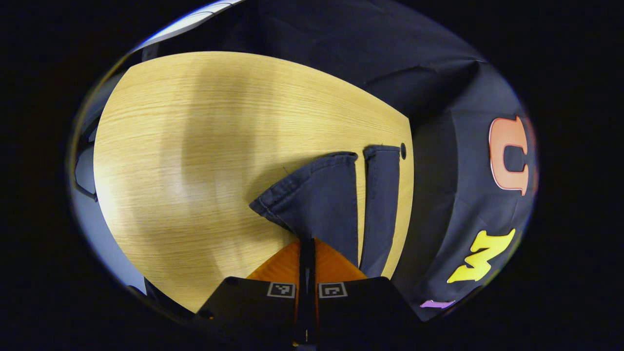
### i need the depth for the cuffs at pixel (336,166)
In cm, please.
It's roughly 20.8 cm from the lens.

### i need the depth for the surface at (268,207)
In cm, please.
It's roughly 14.9 cm from the lens.

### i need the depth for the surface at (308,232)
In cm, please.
It's roughly 18.0 cm from the lens.

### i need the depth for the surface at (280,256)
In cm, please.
It's roughly 10.8 cm from the lens.

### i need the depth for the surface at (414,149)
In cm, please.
It's roughly 48.2 cm from the lens.

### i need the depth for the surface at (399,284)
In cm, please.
It's roughly 54.1 cm from the lens.

